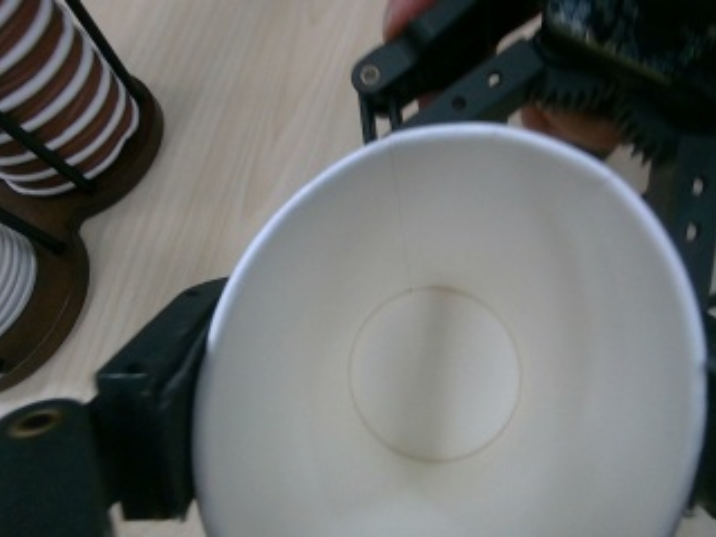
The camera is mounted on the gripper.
Find the depth of pixel (180, 204).
~276 mm
How far off is pixel (157, 372) from whoever took this picture?
~67 mm
Which object has the greater depth, pixel (92, 511) or pixel (614, 121)?
Pixel (614, 121)
What's the range from the camera to pixel (372, 90)?
~120 mm
Give me the range from the camera to pixel (1, 249).
~241 mm
At what distance from the camera does pixel (99, 285) appear?
~265 mm
